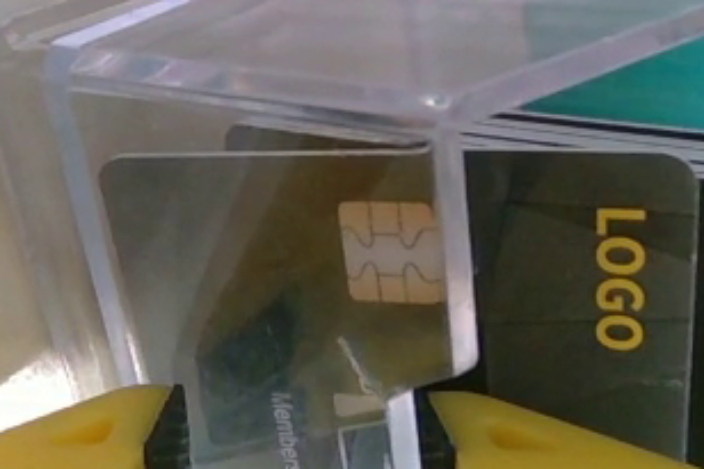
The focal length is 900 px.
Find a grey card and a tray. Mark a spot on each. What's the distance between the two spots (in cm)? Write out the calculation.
Grey card: pixel (581, 277), depth ~ 8.0 cm
Tray: pixel (266, 5), depth ~ 10.2 cm
Gap in the image plane ~ 3.9 cm
Depth gap = 10.2 - 8.0 = 2.2 cm
Total distance = sqrt(gap in the image plane**2 + depth gap**2) = sqrt(3.9**2 + 2.2**2) = 4.5 cm
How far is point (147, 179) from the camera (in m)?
0.086
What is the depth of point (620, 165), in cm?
7.6
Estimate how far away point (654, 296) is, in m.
0.079
